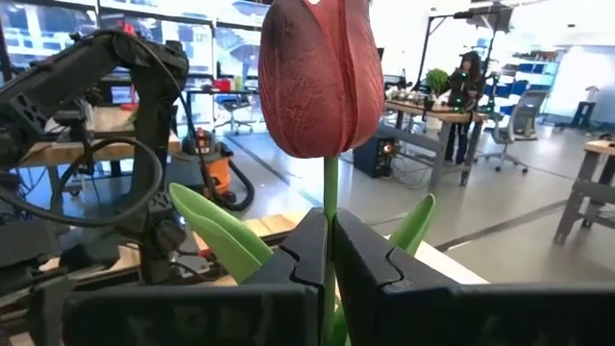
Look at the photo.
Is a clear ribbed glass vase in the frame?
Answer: no
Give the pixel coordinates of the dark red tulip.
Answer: <322, 78>
